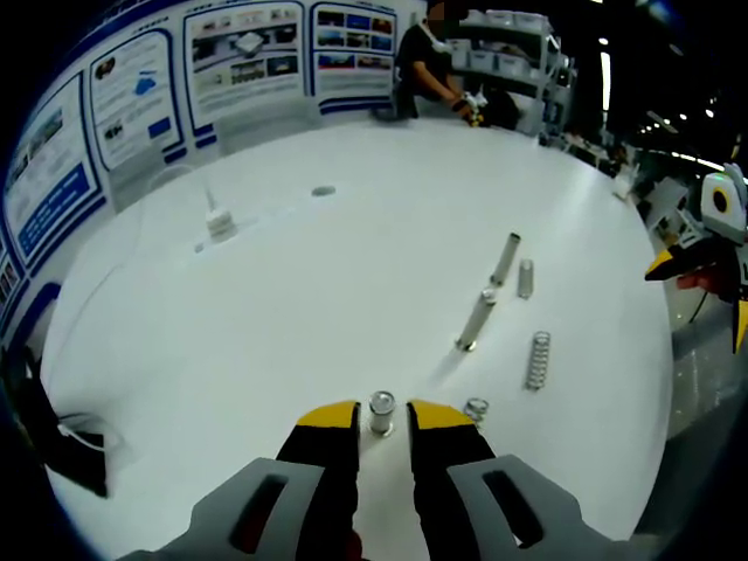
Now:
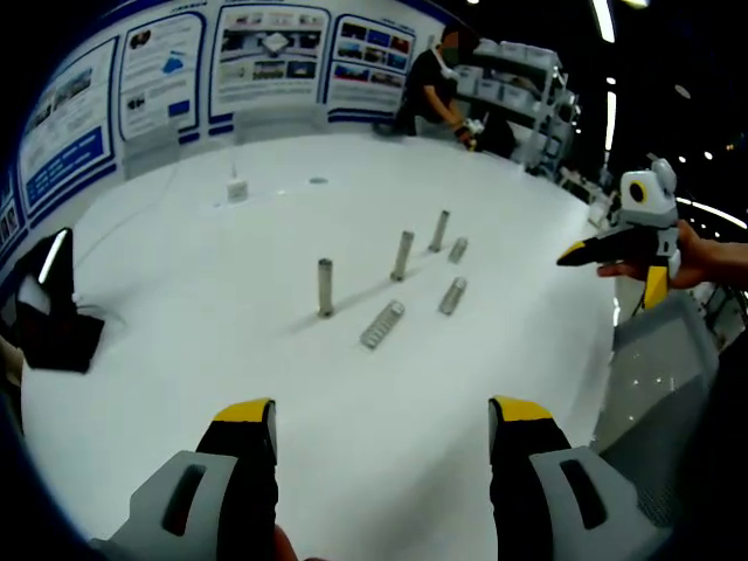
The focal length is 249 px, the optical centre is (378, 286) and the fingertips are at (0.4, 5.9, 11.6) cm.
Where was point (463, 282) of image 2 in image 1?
[546, 336]
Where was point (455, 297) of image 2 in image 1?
[540, 360]
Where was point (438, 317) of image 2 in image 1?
[528, 395]
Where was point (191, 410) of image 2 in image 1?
out of view
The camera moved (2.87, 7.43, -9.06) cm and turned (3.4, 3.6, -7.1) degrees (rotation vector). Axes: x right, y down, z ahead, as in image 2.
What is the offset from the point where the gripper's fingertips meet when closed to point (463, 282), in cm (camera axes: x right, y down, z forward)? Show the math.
Same point in image 1: (546, 336)
Lens distortion: too large to triangulate
Depth by eye ≈ 26.9 cm
Right of the camera ≈ 9.6 cm
Down from the camera ≈ -0.5 cm
Offset = (right, down, depth) - fingertips = (9.6, -0.5, 26.9) - (0.4, 5.9, 11.6) = (9.2, -6.4, 15.3) cm
If I closed now, would that point be between the fingertips? no
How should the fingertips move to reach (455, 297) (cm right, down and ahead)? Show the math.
Same point in image 1: (540, 360)
Lens distortion: too large to triangulate
Depth by eye ≈ 25.4 cm
Right of the camera ≈ 8.1 cm
Down from the camera ≈ 1.2 cm
Offset = (right, down, depth) - fingertips = (8.1, 1.2, 25.4) - (0.4, 5.9, 11.6) = (7.7, -4.7, 13.8) cm
If I closed now, would that point be between the fingertips? no
